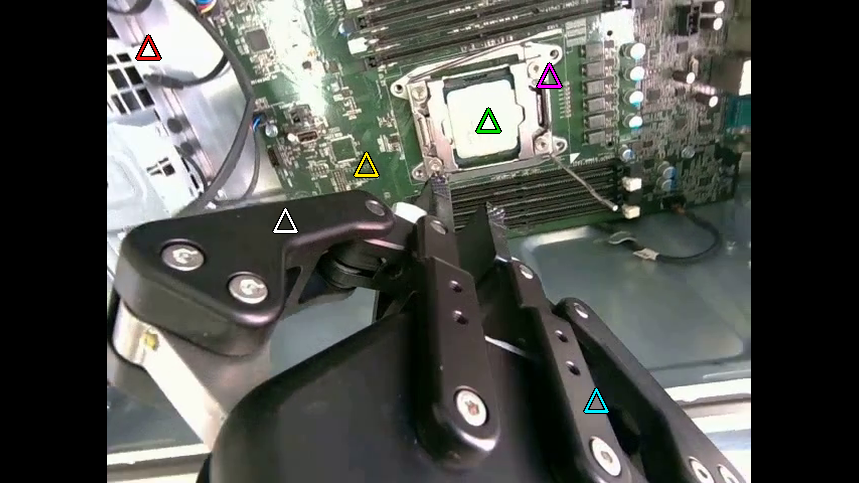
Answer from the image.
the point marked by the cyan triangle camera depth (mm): 76
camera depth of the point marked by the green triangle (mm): 244
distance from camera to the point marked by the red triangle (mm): 246
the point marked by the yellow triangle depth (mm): 269
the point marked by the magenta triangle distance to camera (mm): 237
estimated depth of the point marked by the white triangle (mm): 89
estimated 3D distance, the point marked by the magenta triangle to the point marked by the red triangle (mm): 247
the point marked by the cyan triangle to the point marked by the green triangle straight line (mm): 198
